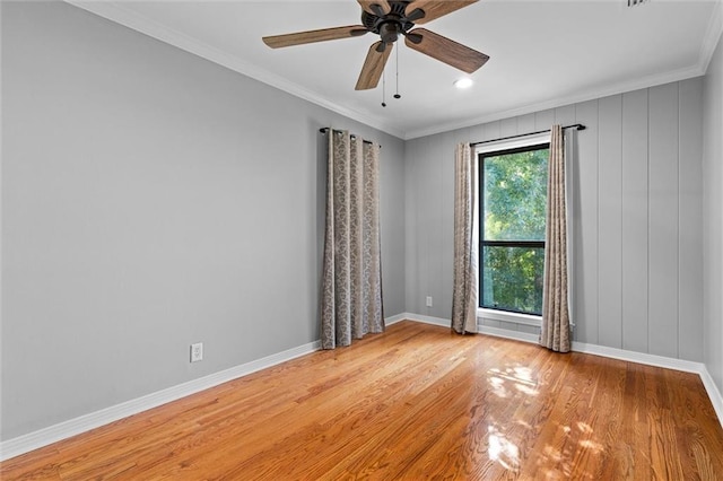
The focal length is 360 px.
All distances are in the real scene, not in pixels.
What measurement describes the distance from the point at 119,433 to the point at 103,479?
44 cm

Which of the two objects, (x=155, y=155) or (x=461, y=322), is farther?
(x=461, y=322)

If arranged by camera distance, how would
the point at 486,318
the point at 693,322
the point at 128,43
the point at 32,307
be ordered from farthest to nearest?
the point at 486,318 → the point at 693,322 → the point at 128,43 → the point at 32,307

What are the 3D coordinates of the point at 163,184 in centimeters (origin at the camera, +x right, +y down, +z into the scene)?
(-135, -38, 248)

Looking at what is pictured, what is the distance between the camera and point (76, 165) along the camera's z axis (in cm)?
209

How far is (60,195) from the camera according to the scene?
204 cm

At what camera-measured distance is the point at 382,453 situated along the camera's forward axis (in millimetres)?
1915

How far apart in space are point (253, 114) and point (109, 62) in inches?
40.8

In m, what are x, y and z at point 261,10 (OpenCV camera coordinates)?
(-0.62, -1.43, 2.25)

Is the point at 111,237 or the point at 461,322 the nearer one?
the point at 111,237

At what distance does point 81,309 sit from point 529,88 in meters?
3.89

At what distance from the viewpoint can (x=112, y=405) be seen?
2229 millimetres

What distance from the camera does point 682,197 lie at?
3.03 metres

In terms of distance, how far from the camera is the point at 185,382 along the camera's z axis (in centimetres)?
259

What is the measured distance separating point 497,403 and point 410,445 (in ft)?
2.66

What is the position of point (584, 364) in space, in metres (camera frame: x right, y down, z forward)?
(1.97, 1.09, 3.21)

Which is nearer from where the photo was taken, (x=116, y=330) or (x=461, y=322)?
(x=116, y=330)

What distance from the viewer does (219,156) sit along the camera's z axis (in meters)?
2.79

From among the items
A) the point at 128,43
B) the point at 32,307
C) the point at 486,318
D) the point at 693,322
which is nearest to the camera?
the point at 32,307

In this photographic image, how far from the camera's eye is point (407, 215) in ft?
16.0

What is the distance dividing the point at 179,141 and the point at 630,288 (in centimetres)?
396

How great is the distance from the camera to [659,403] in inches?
96.5

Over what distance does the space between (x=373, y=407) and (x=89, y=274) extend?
1.93m
